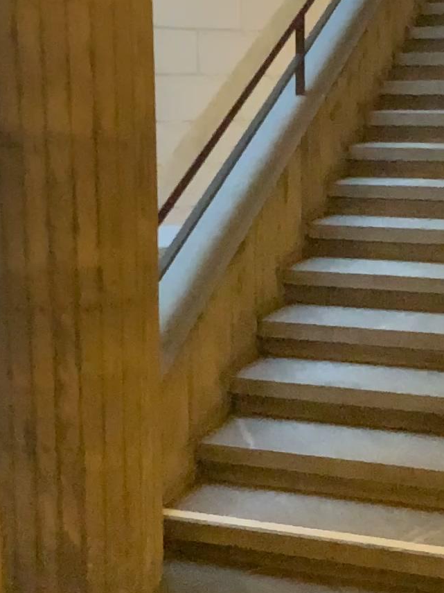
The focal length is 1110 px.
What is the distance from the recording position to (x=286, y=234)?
4634 millimetres

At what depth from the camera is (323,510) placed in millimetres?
3659

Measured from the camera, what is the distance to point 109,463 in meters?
3.10

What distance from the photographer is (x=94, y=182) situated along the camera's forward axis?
2949 millimetres

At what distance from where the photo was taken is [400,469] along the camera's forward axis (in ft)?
12.3

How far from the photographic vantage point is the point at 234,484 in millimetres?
3797

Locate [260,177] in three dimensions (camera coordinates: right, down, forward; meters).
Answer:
(0.16, -0.48, 4.52)

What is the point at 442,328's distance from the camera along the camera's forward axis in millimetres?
4260

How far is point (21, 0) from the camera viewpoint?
2.84 meters

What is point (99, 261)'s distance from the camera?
2992 millimetres
